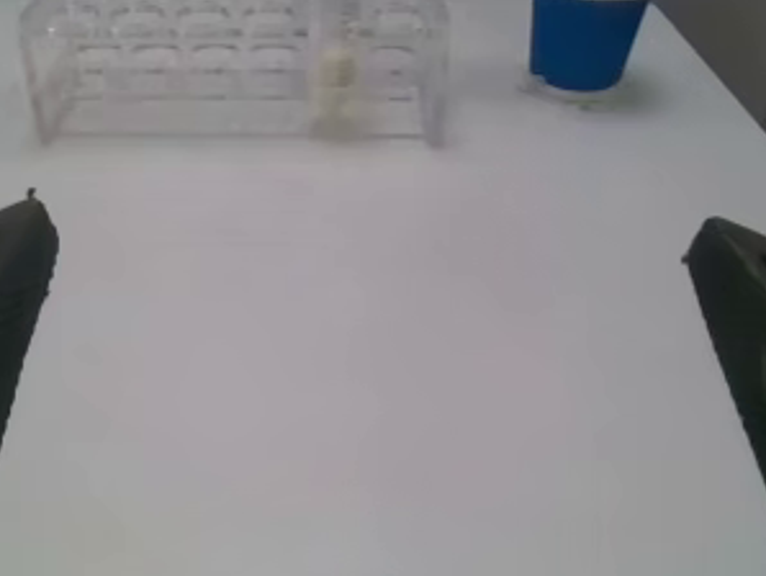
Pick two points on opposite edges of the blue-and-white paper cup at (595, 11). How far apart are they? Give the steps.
Real span ≈ 6.6 cm
Edge pixels: (532, 8), (645, 14)
Apparent span = √((645 - 532)² + (14 - 8)²) = 113 px
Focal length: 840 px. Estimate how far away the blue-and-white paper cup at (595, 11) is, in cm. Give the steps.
Distance = focal length × real span / apparent span = 840 × 6.6 / 113 = 49.1 cm
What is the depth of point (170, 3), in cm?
50.8
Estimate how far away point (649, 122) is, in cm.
50.6
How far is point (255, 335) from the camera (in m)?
0.360
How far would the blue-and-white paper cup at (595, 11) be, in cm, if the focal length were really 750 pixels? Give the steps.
Distance = focal length × real span / apparent span = 750 × 6.6 / 113 = 43.8 cm
